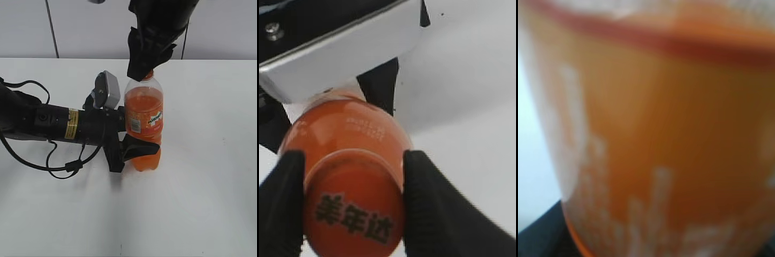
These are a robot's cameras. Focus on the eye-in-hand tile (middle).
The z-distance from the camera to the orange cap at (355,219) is 12.1 cm.
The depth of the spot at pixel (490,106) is 40.9 cm.
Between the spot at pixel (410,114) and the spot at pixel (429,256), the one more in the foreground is the spot at pixel (429,256).
